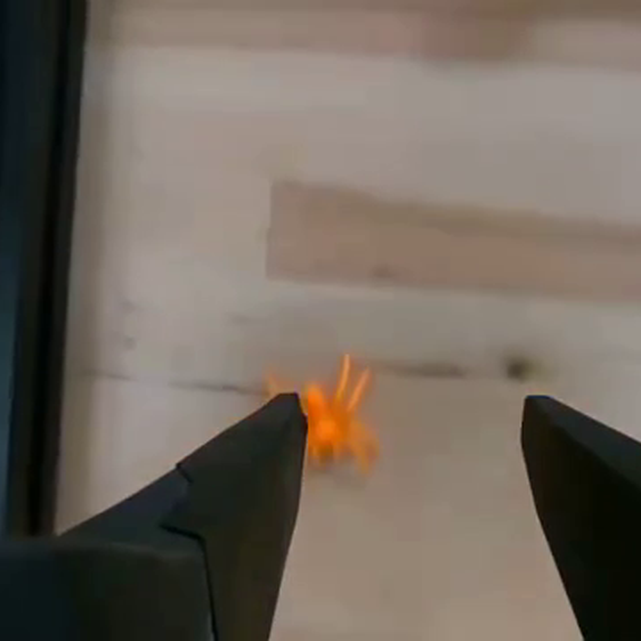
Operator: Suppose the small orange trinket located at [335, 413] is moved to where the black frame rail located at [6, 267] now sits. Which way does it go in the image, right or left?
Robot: left
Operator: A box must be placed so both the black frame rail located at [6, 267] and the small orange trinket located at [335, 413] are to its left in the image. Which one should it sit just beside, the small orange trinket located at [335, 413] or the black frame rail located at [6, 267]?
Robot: the small orange trinket
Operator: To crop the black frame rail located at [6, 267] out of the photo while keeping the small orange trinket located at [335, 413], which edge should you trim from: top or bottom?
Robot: top
